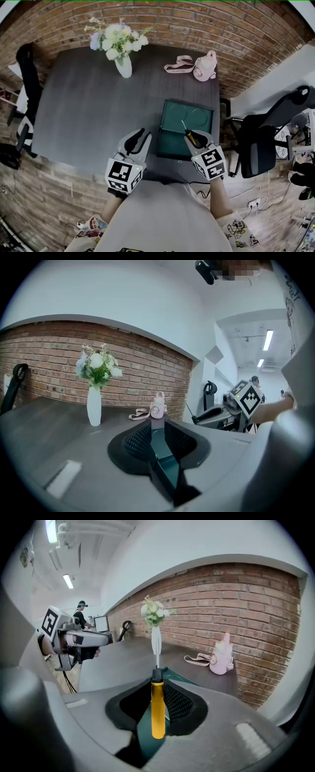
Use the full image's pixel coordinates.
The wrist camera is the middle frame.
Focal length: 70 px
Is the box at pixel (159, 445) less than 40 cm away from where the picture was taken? yes
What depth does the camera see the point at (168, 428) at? roughly 9.7 cm
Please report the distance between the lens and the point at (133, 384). roughly 64.7 cm
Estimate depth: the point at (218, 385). roughly 169.7 cm
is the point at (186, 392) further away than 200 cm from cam no
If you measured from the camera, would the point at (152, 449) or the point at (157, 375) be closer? the point at (152, 449)
